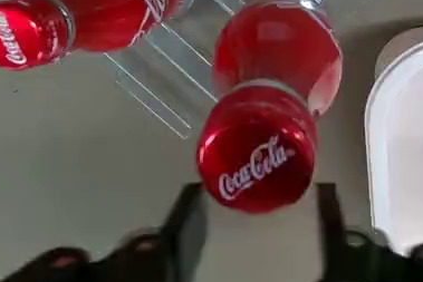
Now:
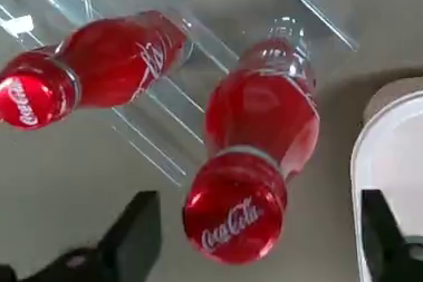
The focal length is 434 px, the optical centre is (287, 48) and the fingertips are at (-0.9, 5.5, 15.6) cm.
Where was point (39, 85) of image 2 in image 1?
[26, 19]
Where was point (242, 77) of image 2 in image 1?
[255, 10]
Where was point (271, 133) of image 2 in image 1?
[294, 65]
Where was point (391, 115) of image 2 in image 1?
[409, 61]
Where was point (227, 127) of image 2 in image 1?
[241, 62]
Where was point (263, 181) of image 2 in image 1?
[291, 117]
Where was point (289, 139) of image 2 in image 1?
[315, 73]
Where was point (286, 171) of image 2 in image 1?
[312, 108]
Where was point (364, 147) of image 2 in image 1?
[381, 94]
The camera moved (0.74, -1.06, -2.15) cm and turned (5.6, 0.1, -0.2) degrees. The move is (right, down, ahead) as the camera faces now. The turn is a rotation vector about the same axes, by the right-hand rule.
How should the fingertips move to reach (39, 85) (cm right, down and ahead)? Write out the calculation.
Match in image 1: (26, 19)
Lens distortion: small
With the camera's turn undone = (26, 19) rotated by (-5.6, -0.1, 0.2) degrees = (25, 61)
Disparity in y = 61 - 85 = -24 px
Pixels from centre = 61 - 48 = 13 px
Depth = (focal length · move down - pixels from centre · move ahead) / disparity = (434 · (-1.06) - 13 · (-2.15)) / (-24) = (-460.04 - (-27.95)) / (-24) = -432.09 / (-24) = 18.0 cm
Right of the camera = (x - centre x) · depth / focal length = (39 - 287) · 18.0 / 434 = -10.3 cm
Down from the camera = (y - centre y) · depth / focal length = (85 - 48) · 18.0 / 434 = 1.5 cm
From the fingertips = (right, down, depth) - fingertips = (-10.3, 1.5, 18.0) - (-0.9, 5.5, 15.6) = (-9.4, -4.0, 2.4) cm
Between the fingers? no
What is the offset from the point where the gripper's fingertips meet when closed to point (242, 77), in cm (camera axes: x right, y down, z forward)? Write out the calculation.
Match in image 1: (255, 10)
Lens distortion: small
With the camera's turn undone = (255, 10) rotated by (-5.6, -0.1, 0.2) degrees = (254, 52)
Disparity in y = 52 - 77 = -25 px
Pixels from centre = 52 - 48 = 4 px
Depth = (focal length · move down - pixels from centre · move ahead) / disparity = (434 · (-1.06) - 4 · (-2.15)) / (-25) = (-460.04 - (-8.6)) / (-25) = -451.44 / (-25) = 18.1 cm
Right of the camera = (x - centre x) · depth / focal length = (242 - 287) · 18.1 / 434 = -1.9 cm
Down from the camera = (y - centre y) · depth / focal length = (77 - 48) · 18.1 / 434 = 1.2 cm
From the fingertips = (right, down, depth) - fingertips = (-1.9, 1.2, 18.1) - (-0.9, 5.5, 15.6) = (-1.0, -4.3, 2.5) cm
Between the fingers? no
